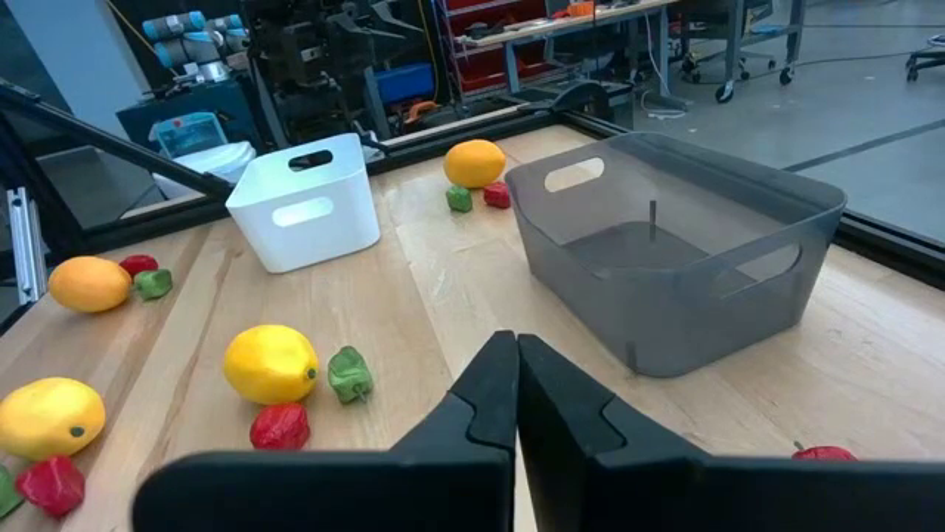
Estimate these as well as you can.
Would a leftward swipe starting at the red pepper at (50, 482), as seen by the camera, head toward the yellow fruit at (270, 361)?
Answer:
no
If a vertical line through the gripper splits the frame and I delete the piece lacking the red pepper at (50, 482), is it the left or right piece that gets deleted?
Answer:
right
